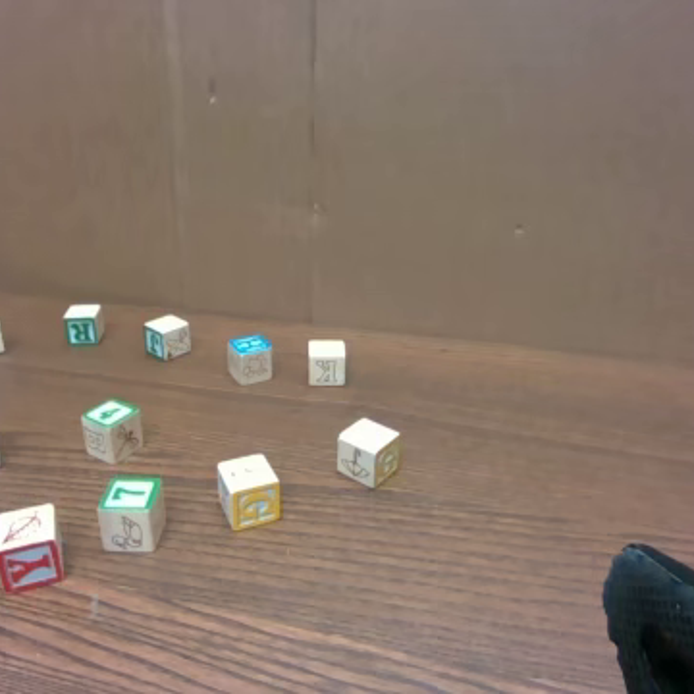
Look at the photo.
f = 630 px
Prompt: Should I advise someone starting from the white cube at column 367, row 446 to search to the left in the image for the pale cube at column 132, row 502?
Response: yes

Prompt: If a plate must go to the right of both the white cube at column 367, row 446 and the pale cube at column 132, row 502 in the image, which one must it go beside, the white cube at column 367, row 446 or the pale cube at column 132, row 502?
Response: the white cube

